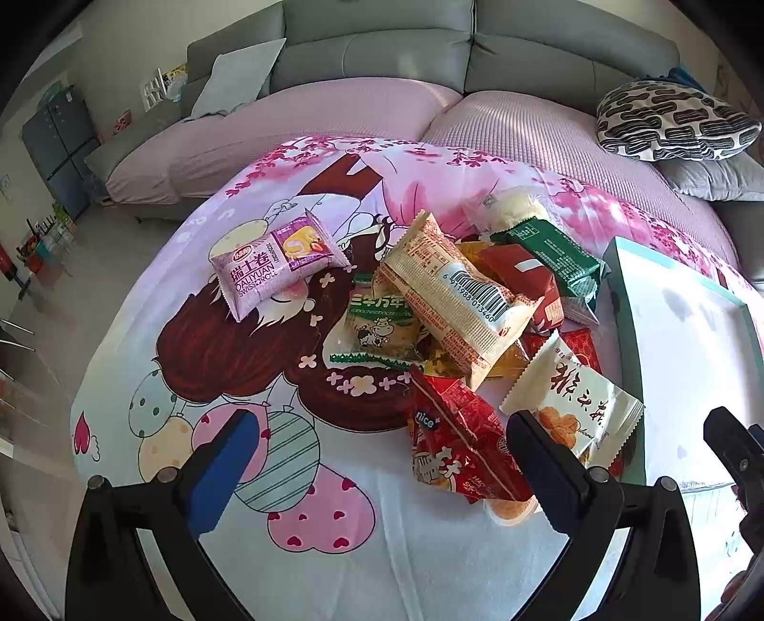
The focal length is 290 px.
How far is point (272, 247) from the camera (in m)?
0.22
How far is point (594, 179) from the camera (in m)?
0.34
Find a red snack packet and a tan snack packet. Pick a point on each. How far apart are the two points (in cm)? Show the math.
Red snack packet: at (524, 274), depth ~ 15.2 cm
Tan snack packet: at (476, 317), depth ~ 13.9 cm
Gap across the image ~ 4.3 cm
Depth gap = 15.2 - 13.9 = 1.3 cm
Total distance = sqrt(gap across the image**2 + depth gap**2) = sqrt(4.3**2 + 1.3**2) = 4.5 cm
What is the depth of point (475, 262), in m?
0.18
